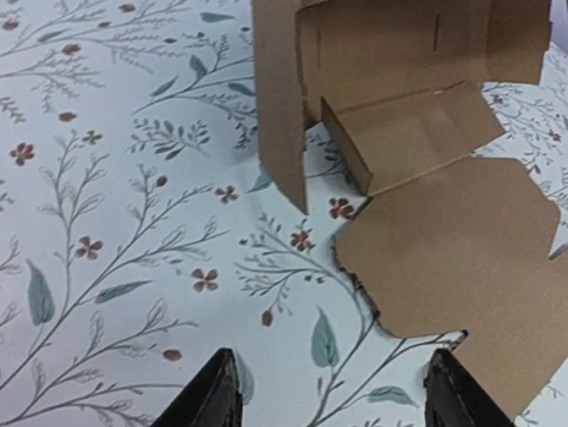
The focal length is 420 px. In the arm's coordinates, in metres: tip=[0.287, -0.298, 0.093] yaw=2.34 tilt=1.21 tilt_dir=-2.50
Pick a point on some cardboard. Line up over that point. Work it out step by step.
Cardboard: pixel (380, 43)
Going straight down, the gripper lands at: (267, 416)
Error right in the image ≈ 0.043 m
Error up in the image ≈ 0.217 m
Image right, in the arm's axes = (cos(yaw), sin(yaw)) = (cos(2.34), sin(2.34)) = (-0.696, 0.718)
Image up, in the arm's axes = (-sin(yaw), cos(yaw)) = (-0.718, -0.696)
Move = error right × image right + error up × image up = 0.043 × (-0.696, 0.718) + 0.217 × (-0.718, -0.696) = (-0.186, -0.120) m
Goal = tip + move = (0.287, -0.298) + (-0.186, -0.120) = (0.101, -0.418) m
Length of the move = √((-0.186)² + (-0.120)²) = 0.221 m
Lined up before the move (within 0.02 m)? 0.221 ≥ 0.02, so no
